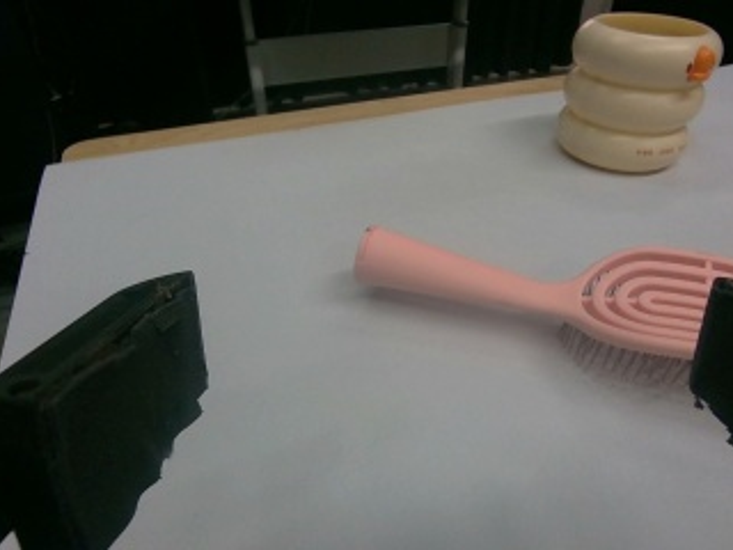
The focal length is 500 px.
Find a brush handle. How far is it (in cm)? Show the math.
Position in the image: (402, 264)
Edges: (357, 250), (564, 312)
Span in pixels = √((564 − 357)² + (312 − 250)²) = 216 px
True span ≈ 10.2 cm
Distance from the camera = focal length × true span ÷ span in pixels = 500 × 10.2 ÷ 216 = 23.6 cm
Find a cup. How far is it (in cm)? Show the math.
Position in the image: (644, 53)
Edges: (565, 76), (699, 105)
Span in pixels = √((699 − 565)² + (105 − 76)²) = 137 px
True span ≈ 9.8 cm
Distance from the camera = focal length × true span ÷ span in pixels = 500 × 9.8 ÷ 137 = 35.8 cm
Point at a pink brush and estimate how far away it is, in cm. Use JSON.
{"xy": [635, 301], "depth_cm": 22.6}
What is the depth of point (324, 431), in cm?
20.4
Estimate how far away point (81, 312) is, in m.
0.254
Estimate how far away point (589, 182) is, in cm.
37.7
